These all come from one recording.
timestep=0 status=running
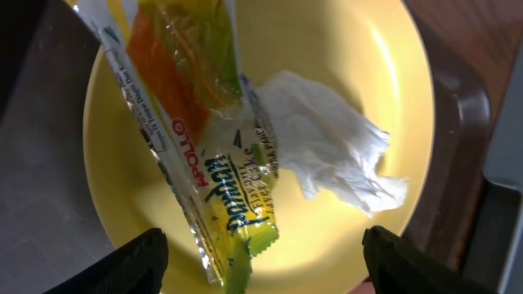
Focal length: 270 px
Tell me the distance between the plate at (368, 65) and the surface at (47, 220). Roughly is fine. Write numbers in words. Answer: One hundred seventy-two millimetres.
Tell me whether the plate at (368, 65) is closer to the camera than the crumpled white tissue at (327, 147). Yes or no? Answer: No.
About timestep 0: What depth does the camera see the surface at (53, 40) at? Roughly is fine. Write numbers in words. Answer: Ninety-eight millimetres.
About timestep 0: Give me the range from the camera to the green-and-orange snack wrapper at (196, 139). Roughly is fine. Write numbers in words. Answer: One hundred millimetres.
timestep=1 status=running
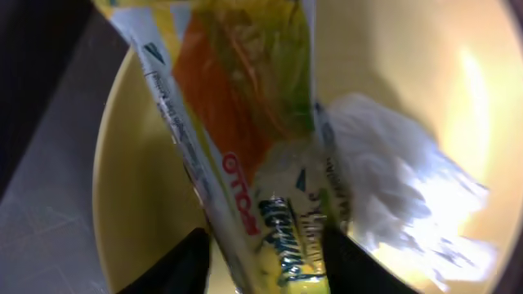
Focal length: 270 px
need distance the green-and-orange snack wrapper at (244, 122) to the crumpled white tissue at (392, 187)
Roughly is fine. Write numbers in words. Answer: Seventy-one millimetres.
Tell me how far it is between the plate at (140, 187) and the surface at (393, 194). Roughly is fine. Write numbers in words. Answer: Ninety-six millimetres.
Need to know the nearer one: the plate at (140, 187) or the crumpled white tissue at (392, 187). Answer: The plate.
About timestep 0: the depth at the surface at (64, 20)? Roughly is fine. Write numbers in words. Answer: Ninety-eight millimetres.
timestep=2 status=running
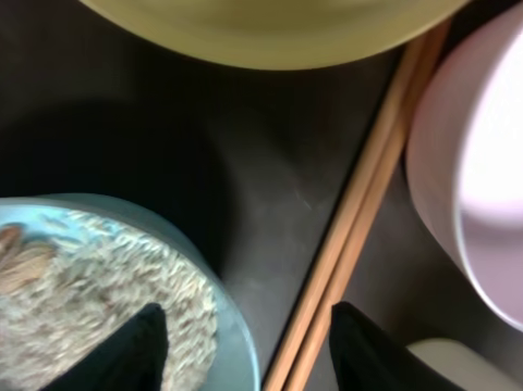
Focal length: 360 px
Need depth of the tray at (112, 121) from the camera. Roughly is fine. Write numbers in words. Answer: One hundred nineteen millimetres.
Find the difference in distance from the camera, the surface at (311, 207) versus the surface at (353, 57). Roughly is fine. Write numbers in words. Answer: Thirty-two millimetres.
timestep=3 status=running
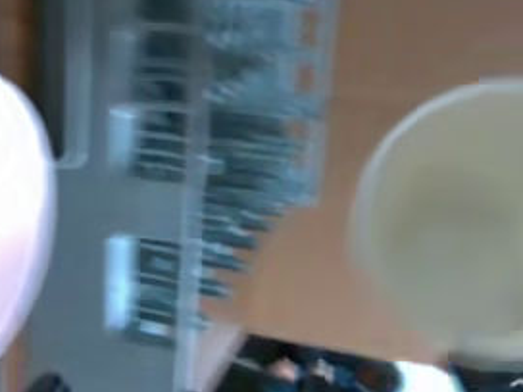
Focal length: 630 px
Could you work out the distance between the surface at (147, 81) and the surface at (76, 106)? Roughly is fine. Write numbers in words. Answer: Forty millimetres.
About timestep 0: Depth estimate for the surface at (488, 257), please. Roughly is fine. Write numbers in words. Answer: Two hundred twenty-six millimetres.
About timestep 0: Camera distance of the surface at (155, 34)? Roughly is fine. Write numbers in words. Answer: Eighty-four millimetres.
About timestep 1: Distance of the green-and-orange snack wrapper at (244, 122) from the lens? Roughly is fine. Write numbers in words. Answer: Seventy-three millimetres.
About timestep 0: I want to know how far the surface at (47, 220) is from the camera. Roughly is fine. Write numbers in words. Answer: One hundred four millimetres.
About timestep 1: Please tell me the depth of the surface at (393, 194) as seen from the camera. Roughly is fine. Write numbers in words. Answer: One hundred eight millimetres.
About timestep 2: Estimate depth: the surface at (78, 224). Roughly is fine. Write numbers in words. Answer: One hundred eleven millimetres.
